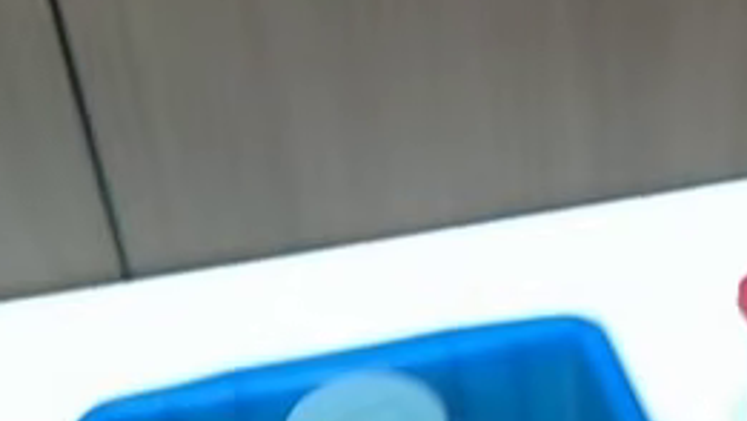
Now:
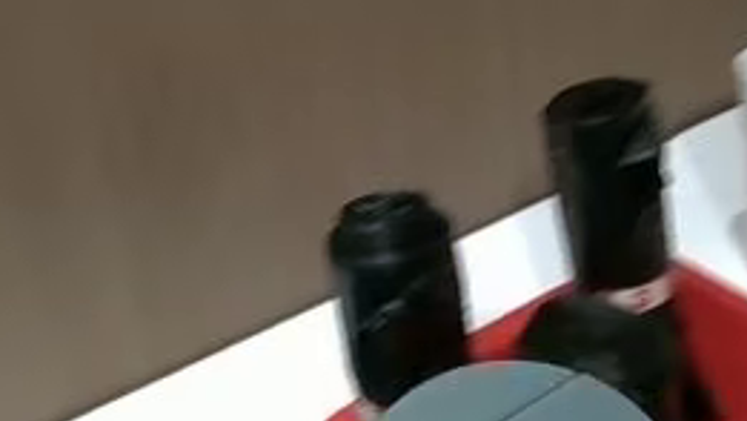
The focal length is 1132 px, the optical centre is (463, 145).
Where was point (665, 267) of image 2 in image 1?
out of view
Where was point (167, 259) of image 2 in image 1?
[622, 92]
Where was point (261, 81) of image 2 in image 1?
out of view
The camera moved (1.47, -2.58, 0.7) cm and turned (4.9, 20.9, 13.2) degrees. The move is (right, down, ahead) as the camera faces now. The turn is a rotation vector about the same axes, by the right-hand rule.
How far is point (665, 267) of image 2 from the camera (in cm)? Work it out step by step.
Match in image 1: out of view, so can't triangulate
Depth ≈ 41.7 cm
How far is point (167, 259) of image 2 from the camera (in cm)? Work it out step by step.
Match in image 1: (622, 92)
Lens distortion: small
Corrected for the turn = (622, 92) rotated by (-4.9, -20.9, -13.2) degrees = (202, 202)
Shift in y = 202 - 259 = -57 px
Pixels from centre = 202 - 145 = 57 px
Depth = (focal length · move down - pixels from centre · move ahead) / shift = (1132 · (-2.58) - 57 · 0.7) / (-57) = (-2920.56 - 39.9) / (-57) = -2960.46 / (-57) = 51.9 cm
